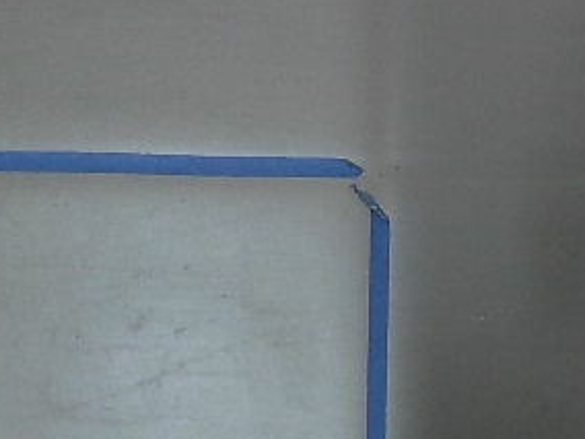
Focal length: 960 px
**Estimate depth: pixel (x=583, y=42).**
Around 47.3cm.

**How far from the camera would you say pixel (x=493, y=46) is?**
Around 47.8cm.

**what's the real distance pixel (x=239, y=27) to pixel (x=551, y=431)**
Around 25.8cm.

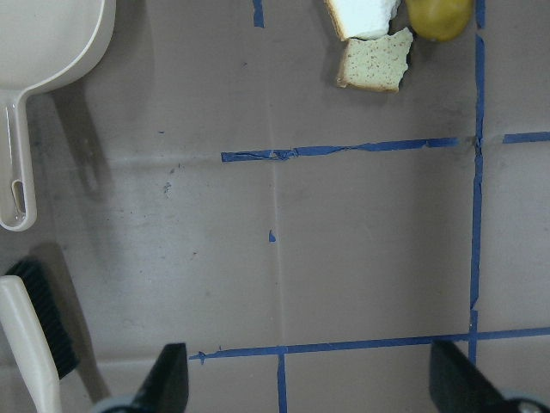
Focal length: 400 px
**Estimate depth: pixel (x=84, y=167).**
Around 45.2cm.

**How far from the camera would you say pixel (x=418, y=161) is?**
Around 45.4cm.

**what's the real distance pixel (x=177, y=26) to pixel (x=249, y=259)**
Around 26.9cm.

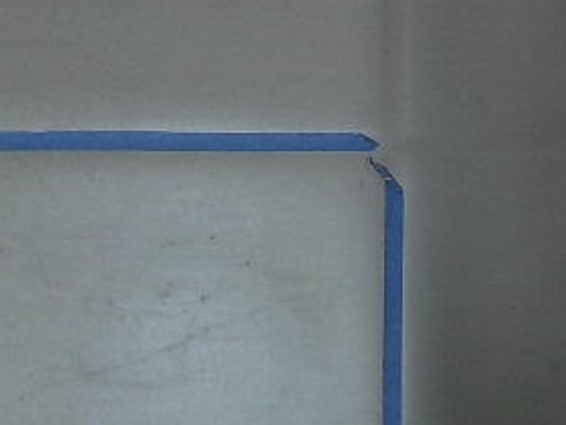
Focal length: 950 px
**Estimate depth: pixel (x=489, y=391).**
Around 50.2cm.

**How far from the camera would you say pixel (x=436, y=419) is?**
Around 50.6cm.

**what's the real distance pixel (x=436, y=419) to pixel (x=252, y=158)**
Around 17.2cm.

